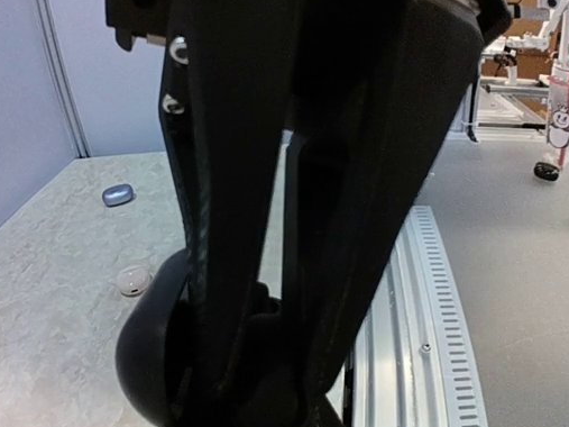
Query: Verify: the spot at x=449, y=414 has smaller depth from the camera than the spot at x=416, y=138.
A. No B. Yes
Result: A
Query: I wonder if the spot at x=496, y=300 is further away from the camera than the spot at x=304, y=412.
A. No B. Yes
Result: B
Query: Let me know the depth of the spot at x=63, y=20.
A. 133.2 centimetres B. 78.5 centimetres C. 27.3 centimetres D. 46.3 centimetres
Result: B
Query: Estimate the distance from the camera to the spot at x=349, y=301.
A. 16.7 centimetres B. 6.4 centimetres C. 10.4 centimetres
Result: B
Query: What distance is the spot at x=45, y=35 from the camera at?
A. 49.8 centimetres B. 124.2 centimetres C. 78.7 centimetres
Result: C
